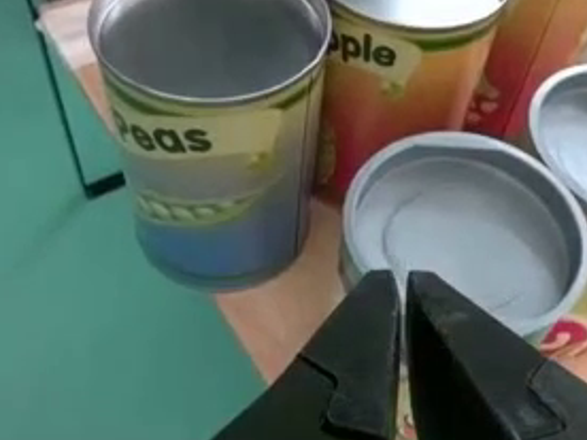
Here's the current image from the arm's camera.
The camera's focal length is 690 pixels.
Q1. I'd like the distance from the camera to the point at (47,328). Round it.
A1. 40 centimeters.

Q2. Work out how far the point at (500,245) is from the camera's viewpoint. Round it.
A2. 18 centimeters.

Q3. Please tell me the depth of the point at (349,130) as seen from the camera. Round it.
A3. 24 centimeters.

